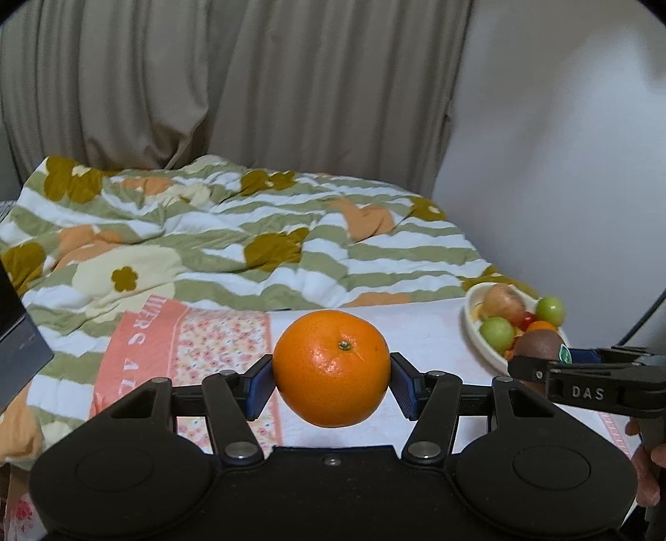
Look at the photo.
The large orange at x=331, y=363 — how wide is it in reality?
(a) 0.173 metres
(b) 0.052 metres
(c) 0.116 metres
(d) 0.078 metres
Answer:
(b) 0.052 metres
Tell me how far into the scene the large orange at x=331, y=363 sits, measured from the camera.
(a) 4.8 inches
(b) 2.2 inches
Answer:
(a) 4.8 inches
